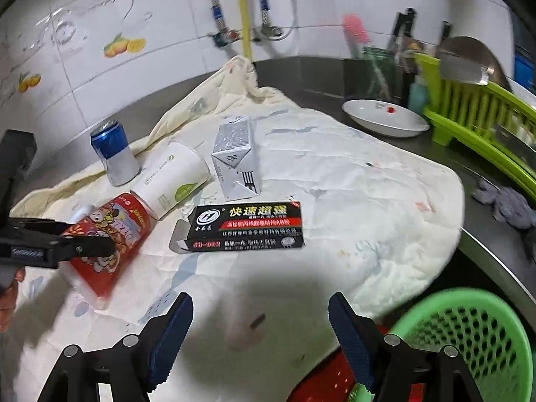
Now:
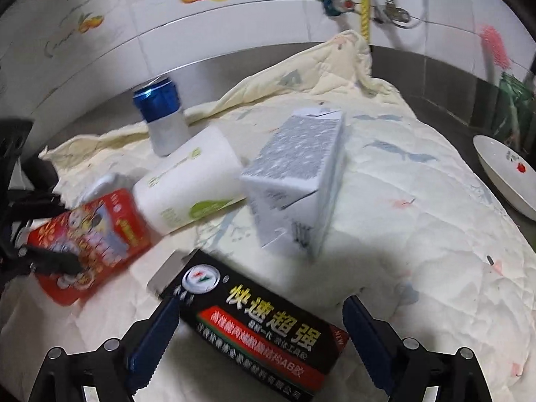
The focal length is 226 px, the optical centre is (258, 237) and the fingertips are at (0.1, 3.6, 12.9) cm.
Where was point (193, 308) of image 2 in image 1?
[214, 229]
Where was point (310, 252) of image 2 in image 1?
[255, 190]
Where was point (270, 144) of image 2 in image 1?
[218, 139]
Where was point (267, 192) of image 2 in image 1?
[227, 158]
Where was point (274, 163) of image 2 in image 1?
[226, 145]
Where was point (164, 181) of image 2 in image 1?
[156, 178]
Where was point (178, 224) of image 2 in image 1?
[168, 207]
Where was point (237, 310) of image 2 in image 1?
[239, 216]
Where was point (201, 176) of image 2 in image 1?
[179, 169]
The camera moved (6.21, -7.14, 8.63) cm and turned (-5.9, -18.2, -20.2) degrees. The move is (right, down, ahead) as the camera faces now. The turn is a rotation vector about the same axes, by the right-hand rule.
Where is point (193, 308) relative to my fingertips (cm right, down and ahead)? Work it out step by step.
Match in image 1: (214, 229)
Lens distortion: small
Without the rotation = (214, 229) rotated by (5.9, 18.2, 20.2) degrees = (295, 204)
Shift in y = 204 - 308 = -104 px
Pixels from centre = 204 - 237 = -33 px
Depth = (focal length · move down - pixels from centre · move ahead) / shift = (226 · (-7.14) - (-33) · 8.63) / (-104) = (-1613.64 - (-284.79)) / (-104) = -1328.85 / (-104) = 12.8 cm
Right of the camera ≈ -3.9 cm
Down from the camera ≈ 4.3 cm
Offset = (right, down, depth) - fingertips = (-3.9, 4.3, 12.8) - (0.1, 3.6, 12.9) = (-4.0, 0.7, -0.1) cm
If I closed now, would that point be between the fingertips? maybe
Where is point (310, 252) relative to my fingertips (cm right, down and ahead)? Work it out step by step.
Match in image 1: (255, 190)
Lens distortion: small
Without the rotation = (255, 190) rotated by (5.9, 18.2, 20.2) degrees = (351, 177)
Shift in y = 177 - 252 = -75 px
Pixels from centre = 177 - 237 = -60 px
Depth = (focal length · move down - pixels from centre · move ahead) / shift = (226 · (-7.14) - (-60) · 8.63) / (-75) = (-1613.64 - (-517.8)) / (-75) = -1095.84 / (-75) = 14.6 cm
Right of the camera = (x - centre x) · depth / focal length = (310 - 258) · 14.6 / 226 = 3.4 cm
Down from the camera = (y - centre y) · depth / focal length = (252 - 237) · 14.6 / 226 = 1.0 cm
Offset = (right, down, depth) - fingertips = (3.4, 1.0, 14.6) - (0.1, 3.6, 12.9) = (3.3, -2.6, 1.7) cm
If I closed now, would that point be between the fingertips? no
